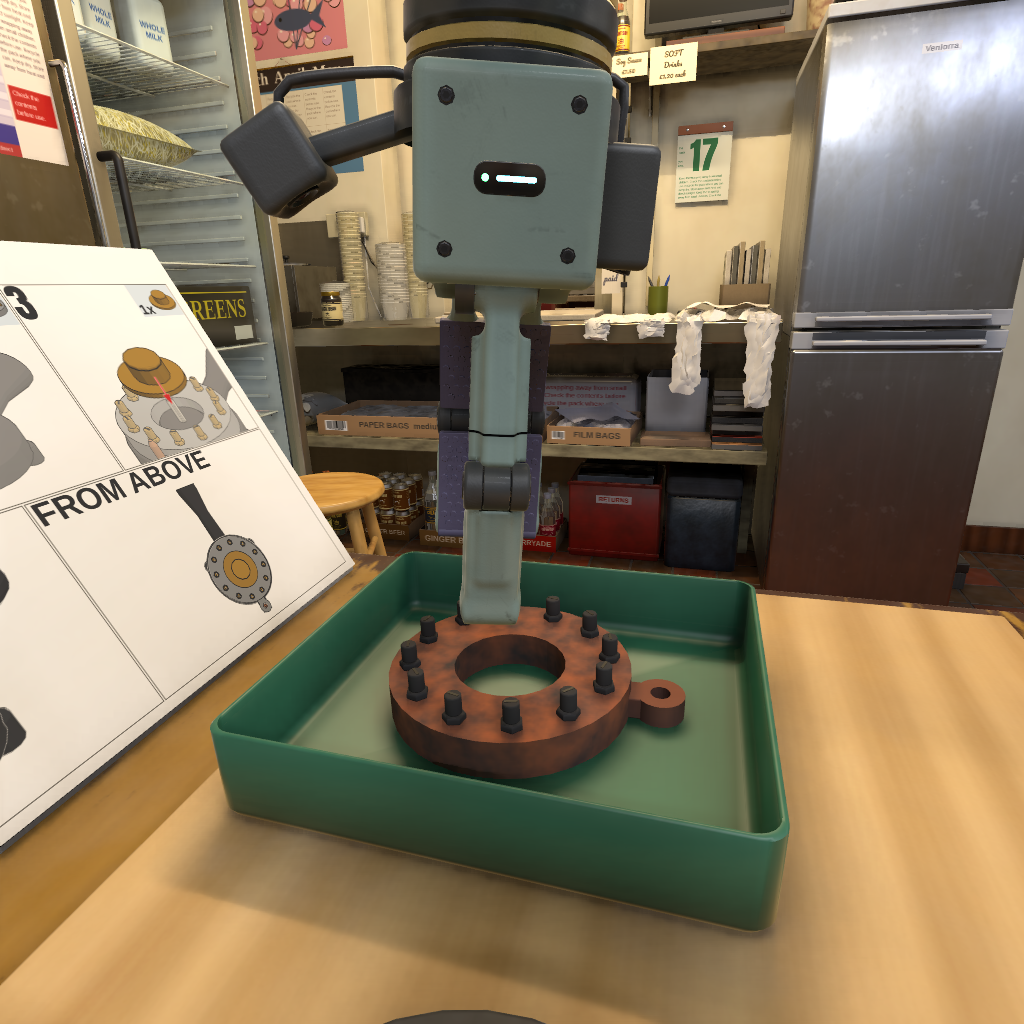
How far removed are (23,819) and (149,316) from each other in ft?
1.138

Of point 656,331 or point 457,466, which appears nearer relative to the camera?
point 457,466

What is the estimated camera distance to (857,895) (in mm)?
236

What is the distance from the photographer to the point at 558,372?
2611 mm

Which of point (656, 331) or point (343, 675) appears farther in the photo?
point (656, 331)

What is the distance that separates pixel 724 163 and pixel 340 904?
2513 mm

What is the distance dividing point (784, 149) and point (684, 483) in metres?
1.172

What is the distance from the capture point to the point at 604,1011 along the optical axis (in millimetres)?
201

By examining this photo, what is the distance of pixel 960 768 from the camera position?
0.295 metres

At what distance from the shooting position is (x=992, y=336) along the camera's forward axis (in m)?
1.602

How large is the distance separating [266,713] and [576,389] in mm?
2219

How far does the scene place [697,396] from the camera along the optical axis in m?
2.108

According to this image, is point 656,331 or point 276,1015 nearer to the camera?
point 276,1015

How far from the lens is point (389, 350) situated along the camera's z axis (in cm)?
278.0

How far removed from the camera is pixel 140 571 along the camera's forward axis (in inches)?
15.18

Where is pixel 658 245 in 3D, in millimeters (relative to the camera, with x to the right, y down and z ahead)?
(541, -984, 2356)

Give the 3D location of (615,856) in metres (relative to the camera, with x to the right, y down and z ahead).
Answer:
(0.037, 0.122, 0.226)

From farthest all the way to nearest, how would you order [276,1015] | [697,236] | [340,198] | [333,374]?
1. [333,374]
2. [340,198]
3. [697,236]
4. [276,1015]

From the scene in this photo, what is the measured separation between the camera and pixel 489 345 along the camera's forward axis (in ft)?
0.614

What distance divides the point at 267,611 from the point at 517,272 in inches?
13.94

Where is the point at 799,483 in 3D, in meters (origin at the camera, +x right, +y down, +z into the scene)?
(0.829, -0.082, 1.841)

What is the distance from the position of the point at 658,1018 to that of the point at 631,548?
2.227 meters

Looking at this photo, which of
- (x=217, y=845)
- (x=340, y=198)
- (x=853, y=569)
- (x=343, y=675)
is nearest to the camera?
(x=217, y=845)
